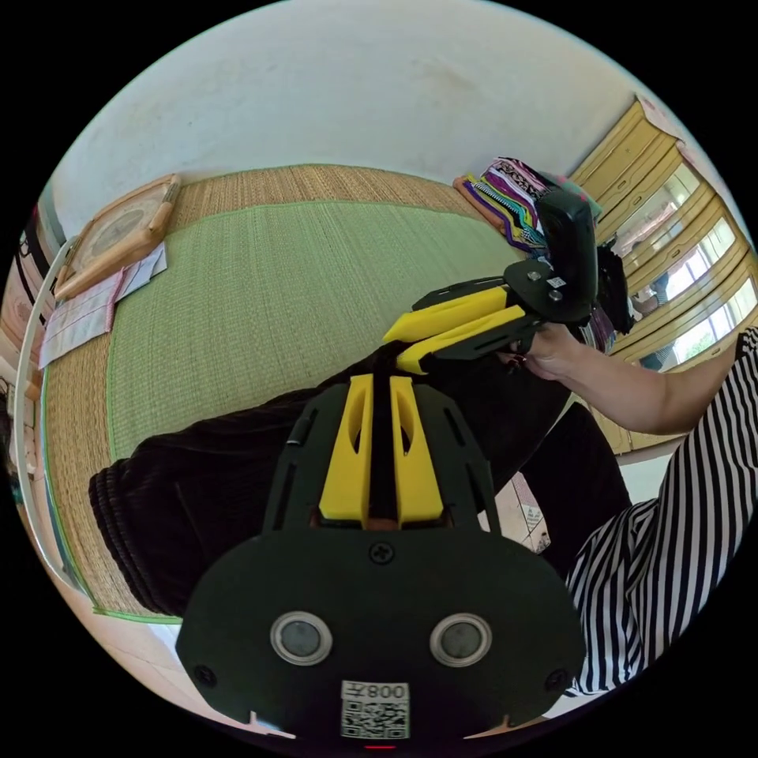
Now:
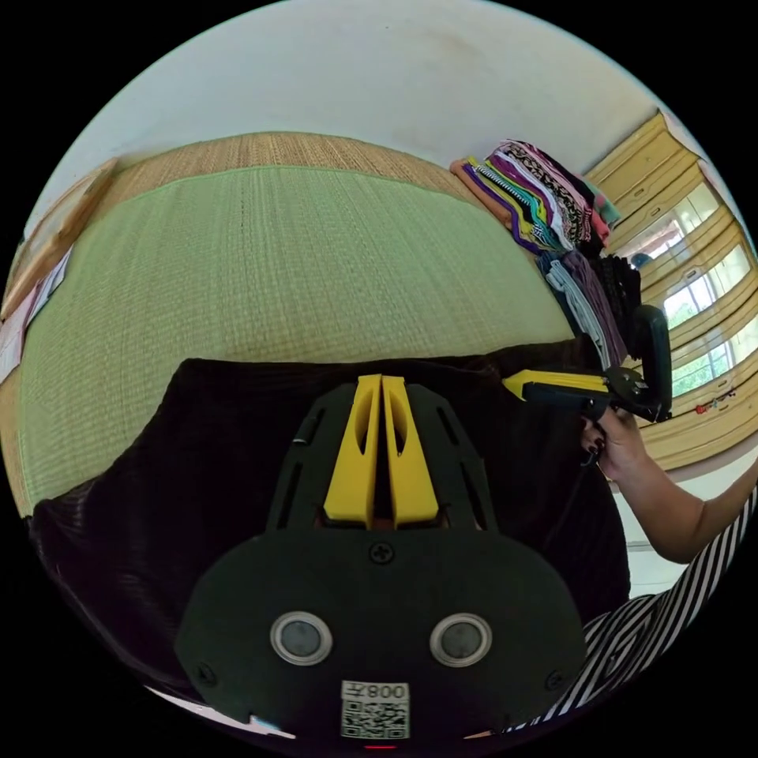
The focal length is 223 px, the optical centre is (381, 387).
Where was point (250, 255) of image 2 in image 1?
[341, 266]
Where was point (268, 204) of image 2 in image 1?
[338, 231]
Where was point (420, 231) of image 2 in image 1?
[437, 247]
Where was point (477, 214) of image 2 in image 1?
[476, 226]
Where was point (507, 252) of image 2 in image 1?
[503, 255]
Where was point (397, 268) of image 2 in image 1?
[428, 274]
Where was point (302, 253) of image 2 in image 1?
[372, 266]
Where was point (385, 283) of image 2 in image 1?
[422, 283]
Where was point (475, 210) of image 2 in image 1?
[474, 223]
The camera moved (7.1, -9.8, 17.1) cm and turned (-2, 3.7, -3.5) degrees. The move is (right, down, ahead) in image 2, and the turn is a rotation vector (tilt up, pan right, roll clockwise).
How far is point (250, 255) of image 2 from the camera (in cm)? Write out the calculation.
In image 1: (341, 266)
Lens distortion: too large to triangulate
Depth by eye ≈ 21.8 cm
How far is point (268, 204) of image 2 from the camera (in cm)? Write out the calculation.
In image 1: (338, 231)
Lens distortion: too large to triangulate
Depth by eye ≈ 24.6 cm
